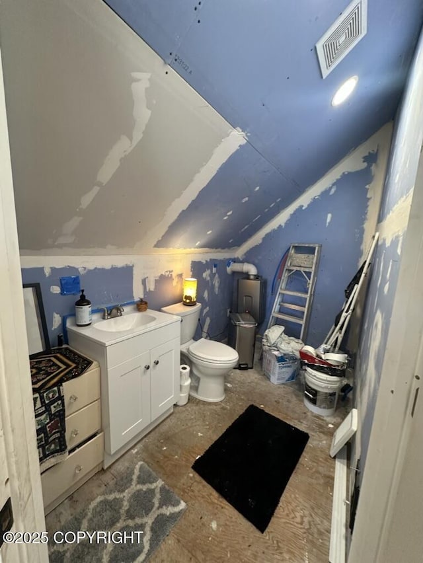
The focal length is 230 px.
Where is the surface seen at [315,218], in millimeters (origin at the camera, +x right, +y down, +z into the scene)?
(1157, -701, 2520)

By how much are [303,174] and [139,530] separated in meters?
2.67

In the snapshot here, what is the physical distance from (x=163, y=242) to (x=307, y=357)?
156 cm

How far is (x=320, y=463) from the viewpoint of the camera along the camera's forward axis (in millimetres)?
1473

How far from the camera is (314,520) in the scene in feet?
3.83

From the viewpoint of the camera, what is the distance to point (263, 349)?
2.48 m

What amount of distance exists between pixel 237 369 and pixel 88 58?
2.57 meters

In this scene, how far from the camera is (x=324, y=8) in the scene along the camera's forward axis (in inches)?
34.0

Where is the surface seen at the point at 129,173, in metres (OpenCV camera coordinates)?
(-0.41, -0.54, 1.14)

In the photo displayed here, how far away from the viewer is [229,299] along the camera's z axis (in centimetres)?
314

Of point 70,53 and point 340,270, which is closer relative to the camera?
point 70,53

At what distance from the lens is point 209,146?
1236mm

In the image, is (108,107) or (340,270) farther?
(340,270)

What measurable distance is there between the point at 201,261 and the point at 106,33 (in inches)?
77.9

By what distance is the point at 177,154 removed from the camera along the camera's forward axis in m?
1.19

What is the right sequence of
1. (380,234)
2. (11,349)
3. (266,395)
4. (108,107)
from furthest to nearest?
(266,395)
(380,234)
(108,107)
(11,349)

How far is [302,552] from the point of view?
1.05 metres

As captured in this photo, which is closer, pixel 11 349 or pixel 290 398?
pixel 11 349

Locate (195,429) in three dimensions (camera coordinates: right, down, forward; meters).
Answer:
(-0.12, 1.10, 1.69)

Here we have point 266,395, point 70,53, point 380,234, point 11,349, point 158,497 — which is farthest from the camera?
point 266,395

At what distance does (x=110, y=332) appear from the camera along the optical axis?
1391 millimetres

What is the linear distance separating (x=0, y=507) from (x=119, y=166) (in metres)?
1.16

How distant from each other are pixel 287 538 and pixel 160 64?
2112mm
